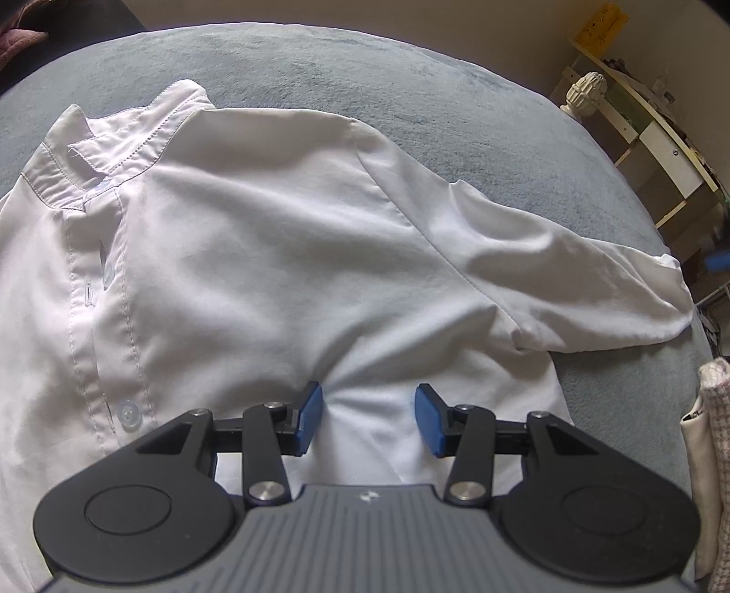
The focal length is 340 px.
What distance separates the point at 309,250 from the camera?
0.567 feet

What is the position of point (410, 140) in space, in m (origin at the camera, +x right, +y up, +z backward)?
(0.037, 0.149, -0.267)

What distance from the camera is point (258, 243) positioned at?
0.167 m

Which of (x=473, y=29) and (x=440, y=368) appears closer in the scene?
(x=440, y=368)

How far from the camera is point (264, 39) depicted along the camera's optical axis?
31.7cm

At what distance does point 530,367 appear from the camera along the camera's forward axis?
187 mm

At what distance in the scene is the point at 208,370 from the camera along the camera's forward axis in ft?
0.424

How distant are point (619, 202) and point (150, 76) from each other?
0.632 m

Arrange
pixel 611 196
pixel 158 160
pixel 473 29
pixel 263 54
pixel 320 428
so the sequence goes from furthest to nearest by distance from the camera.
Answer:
pixel 473 29 > pixel 611 196 > pixel 263 54 > pixel 158 160 > pixel 320 428

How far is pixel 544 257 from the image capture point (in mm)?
212

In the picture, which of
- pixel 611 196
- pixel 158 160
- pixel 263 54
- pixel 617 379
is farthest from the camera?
pixel 611 196

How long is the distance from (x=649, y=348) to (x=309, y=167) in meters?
0.351

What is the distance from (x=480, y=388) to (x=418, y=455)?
0.169ft

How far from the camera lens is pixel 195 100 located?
18.6 centimetres

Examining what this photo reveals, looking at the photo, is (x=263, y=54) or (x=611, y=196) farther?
(x=611, y=196)

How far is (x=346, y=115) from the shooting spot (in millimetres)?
262

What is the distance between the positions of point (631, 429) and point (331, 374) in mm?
243

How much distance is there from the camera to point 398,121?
0.918ft

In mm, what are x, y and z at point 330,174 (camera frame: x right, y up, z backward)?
(-24, 86, -201)

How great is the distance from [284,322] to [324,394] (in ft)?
0.124

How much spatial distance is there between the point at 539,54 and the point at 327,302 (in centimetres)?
150.0

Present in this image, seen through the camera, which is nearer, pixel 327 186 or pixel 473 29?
pixel 327 186

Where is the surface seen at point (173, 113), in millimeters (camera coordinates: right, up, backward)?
(-137, 139, -179)
